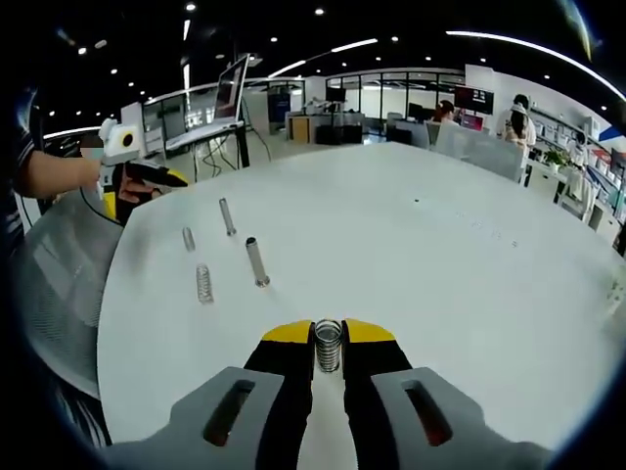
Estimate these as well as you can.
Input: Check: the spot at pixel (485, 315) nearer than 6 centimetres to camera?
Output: No.
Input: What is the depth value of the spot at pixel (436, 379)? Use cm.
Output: ~4.7 centimetres.
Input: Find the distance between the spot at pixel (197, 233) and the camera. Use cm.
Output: ~31.0 centimetres.
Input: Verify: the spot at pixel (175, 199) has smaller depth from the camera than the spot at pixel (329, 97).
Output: Yes.
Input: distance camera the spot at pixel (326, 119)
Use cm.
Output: ~472.2 centimetres.
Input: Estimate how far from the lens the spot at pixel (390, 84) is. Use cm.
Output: ~445.0 centimetres.
